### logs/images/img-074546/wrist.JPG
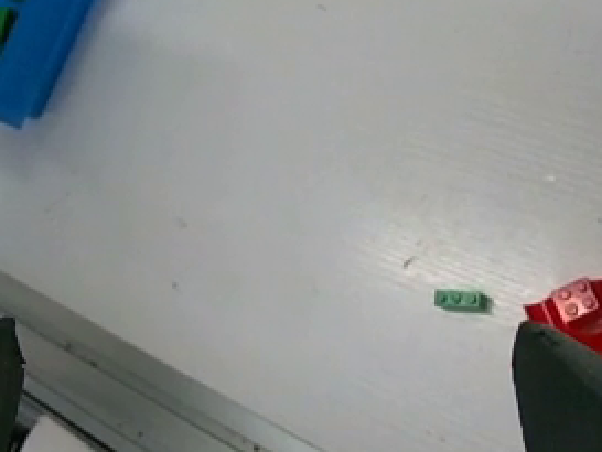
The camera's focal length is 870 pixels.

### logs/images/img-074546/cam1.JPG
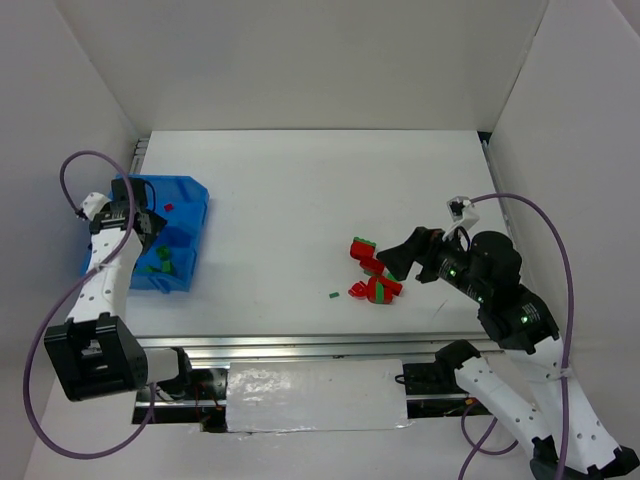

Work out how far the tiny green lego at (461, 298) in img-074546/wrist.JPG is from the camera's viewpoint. Around 16.8 in.
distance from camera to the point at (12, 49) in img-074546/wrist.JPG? I'd say 24.0 in.
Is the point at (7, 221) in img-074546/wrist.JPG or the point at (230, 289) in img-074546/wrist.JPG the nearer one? The point at (230, 289) in img-074546/wrist.JPG, it seems.
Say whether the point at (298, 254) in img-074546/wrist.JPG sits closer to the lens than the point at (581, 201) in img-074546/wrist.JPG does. No.
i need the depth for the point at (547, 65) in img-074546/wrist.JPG That's 17.3 in.
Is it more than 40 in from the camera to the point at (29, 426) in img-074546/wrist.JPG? No.
